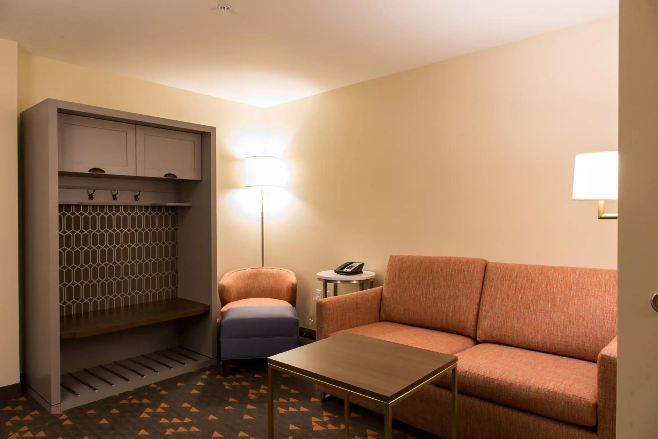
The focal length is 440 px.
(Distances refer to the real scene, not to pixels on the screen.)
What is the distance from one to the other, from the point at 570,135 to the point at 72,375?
4.01m

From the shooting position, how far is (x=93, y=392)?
3.07m

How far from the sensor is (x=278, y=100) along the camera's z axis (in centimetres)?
461

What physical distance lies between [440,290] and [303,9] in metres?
2.04

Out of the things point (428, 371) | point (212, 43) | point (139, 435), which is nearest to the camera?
point (428, 371)

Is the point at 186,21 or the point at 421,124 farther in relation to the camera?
the point at 421,124

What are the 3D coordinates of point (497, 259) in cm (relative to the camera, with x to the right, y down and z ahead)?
(121, 28, 316)

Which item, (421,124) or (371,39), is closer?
(371,39)

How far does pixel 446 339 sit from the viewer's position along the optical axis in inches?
113

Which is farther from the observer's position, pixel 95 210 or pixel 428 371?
pixel 95 210

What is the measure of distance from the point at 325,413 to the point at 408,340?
0.71 metres

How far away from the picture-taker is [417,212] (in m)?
3.60

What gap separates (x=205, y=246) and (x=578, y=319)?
283 centimetres

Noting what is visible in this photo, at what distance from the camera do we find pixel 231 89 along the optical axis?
13.8 feet

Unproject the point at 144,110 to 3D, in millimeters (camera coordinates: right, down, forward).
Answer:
(-1649, -975, 3938)

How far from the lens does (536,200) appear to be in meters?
2.98

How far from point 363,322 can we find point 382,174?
1.32 m

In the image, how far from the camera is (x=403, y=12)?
8.61 feet

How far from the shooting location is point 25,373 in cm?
322

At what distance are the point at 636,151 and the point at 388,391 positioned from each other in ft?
3.83

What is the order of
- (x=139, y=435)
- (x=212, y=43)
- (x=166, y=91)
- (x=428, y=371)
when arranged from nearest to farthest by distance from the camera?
(x=428, y=371) → (x=139, y=435) → (x=212, y=43) → (x=166, y=91)

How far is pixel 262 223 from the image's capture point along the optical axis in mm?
4703

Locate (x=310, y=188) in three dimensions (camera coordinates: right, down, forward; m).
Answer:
(-0.18, -0.31, 4.43)
